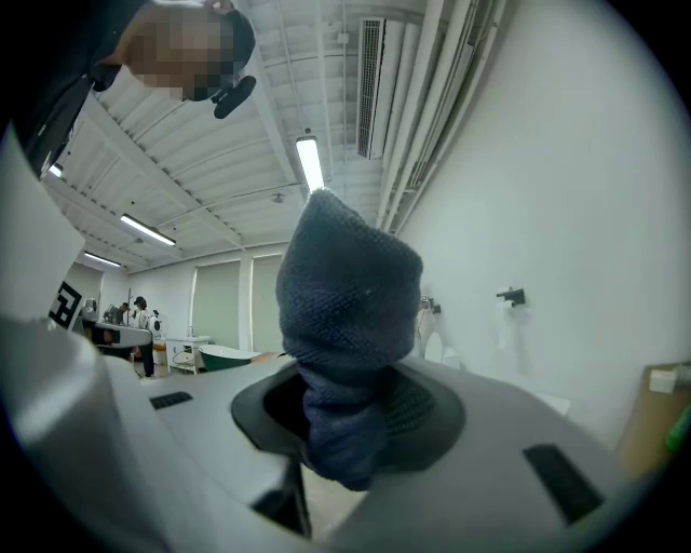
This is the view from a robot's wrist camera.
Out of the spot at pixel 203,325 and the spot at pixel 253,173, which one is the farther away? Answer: The spot at pixel 203,325
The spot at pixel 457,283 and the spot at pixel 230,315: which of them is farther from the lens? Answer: The spot at pixel 230,315
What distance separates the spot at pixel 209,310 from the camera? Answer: 2.77 meters
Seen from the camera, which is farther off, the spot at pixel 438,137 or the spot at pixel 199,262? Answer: The spot at pixel 199,262
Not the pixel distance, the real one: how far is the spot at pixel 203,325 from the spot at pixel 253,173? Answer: 3.19 meters
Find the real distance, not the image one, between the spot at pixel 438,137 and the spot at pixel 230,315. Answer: 4.24 meters
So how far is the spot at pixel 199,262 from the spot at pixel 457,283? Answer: 4.82 meters
